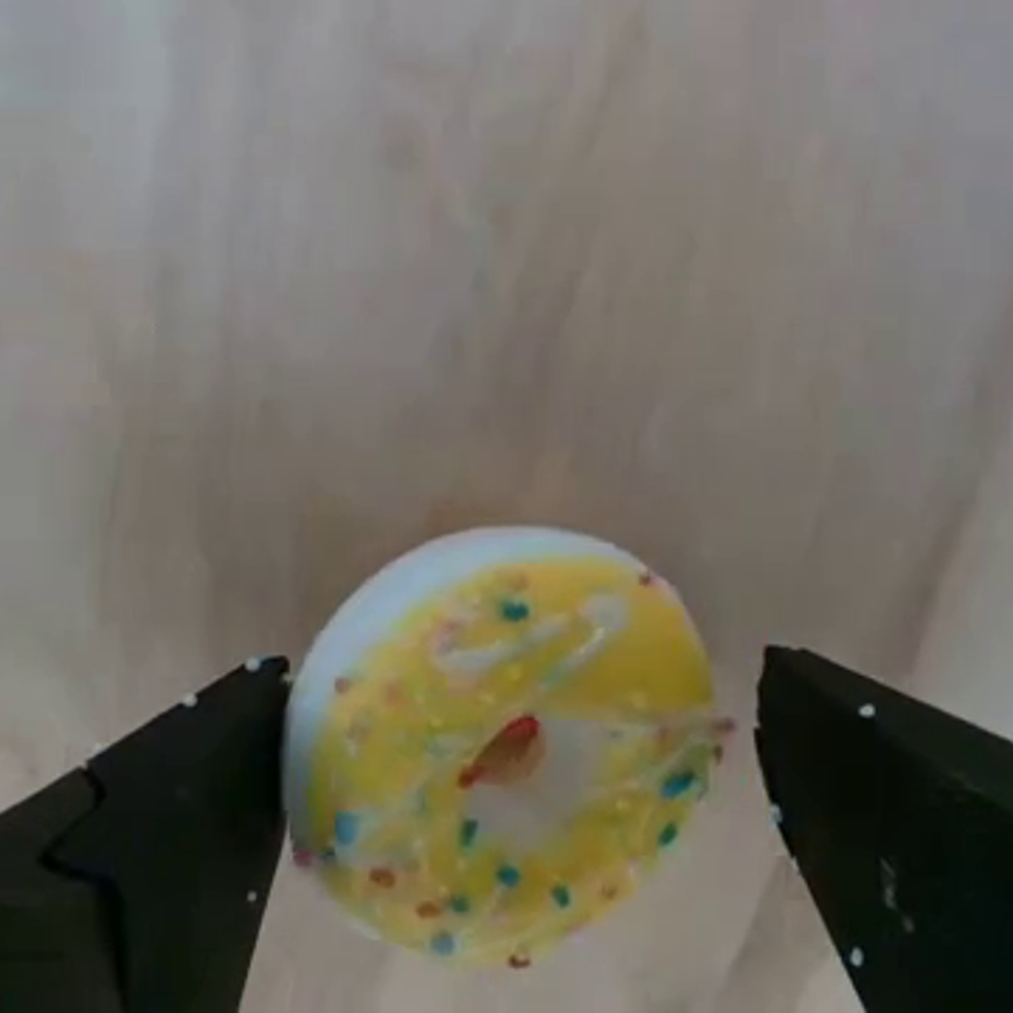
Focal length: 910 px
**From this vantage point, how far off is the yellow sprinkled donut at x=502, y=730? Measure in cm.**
It's roughly 9.0 cm from the lens.

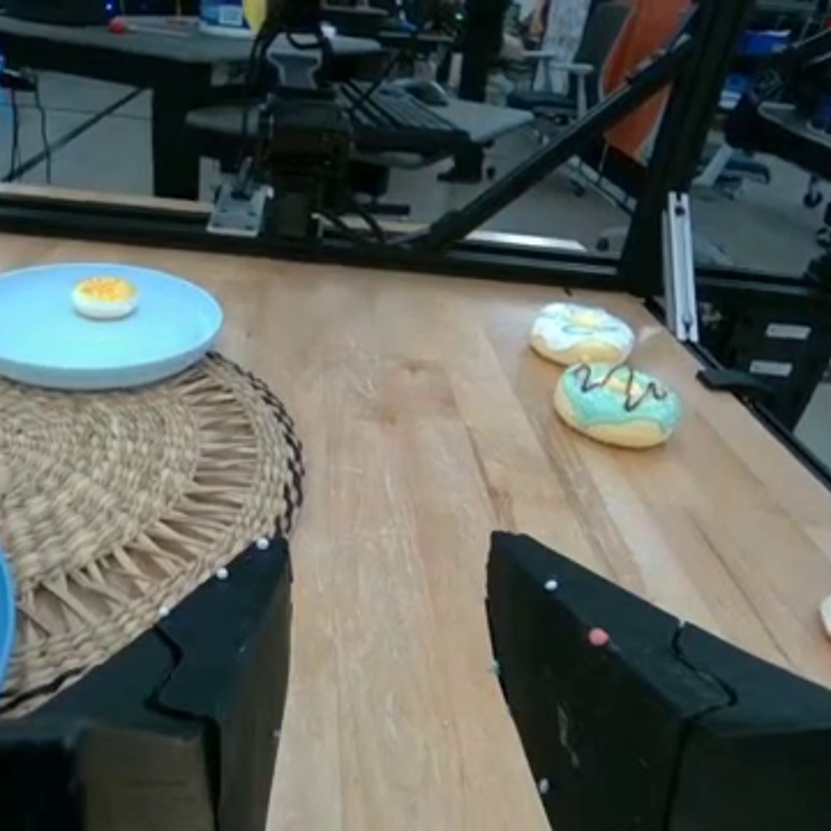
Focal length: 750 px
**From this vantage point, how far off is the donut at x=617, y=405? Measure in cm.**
It's roughly 48.7 cm from the lens.

